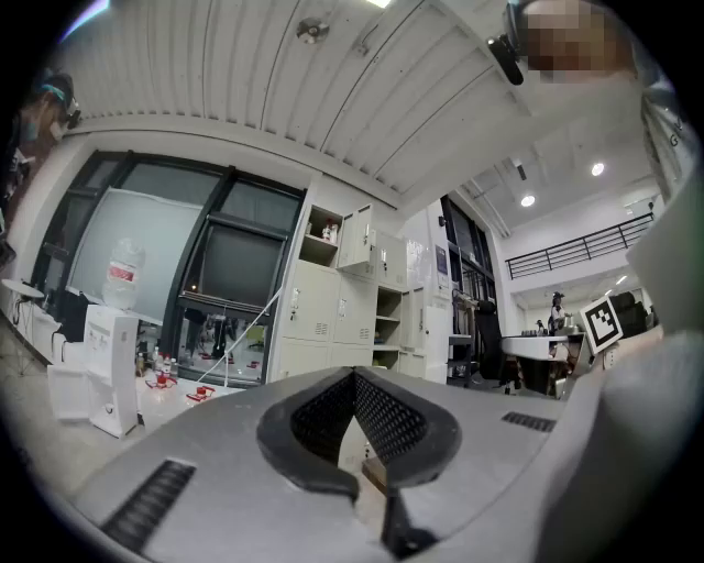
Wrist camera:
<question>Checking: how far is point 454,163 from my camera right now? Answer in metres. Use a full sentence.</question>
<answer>Relative to the camera, point 454,163 sits at a depth of 1.44 m.</answer>
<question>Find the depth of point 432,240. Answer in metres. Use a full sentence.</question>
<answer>The z-distance from the camera to point 432,240 is 2.50 m.</answer>
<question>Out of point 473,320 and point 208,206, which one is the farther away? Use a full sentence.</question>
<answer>Of point 473,320 and point 208,206, the more remote from the camera is point 473,320.</answer>
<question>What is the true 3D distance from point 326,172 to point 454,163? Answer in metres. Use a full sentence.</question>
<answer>Between point 326,172 and point 454,163, the distance is 1.46 m.</answer>
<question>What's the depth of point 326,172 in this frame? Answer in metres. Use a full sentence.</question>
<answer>The estimated depth of point 326,172 from the camera is 1.70 m.</answer>
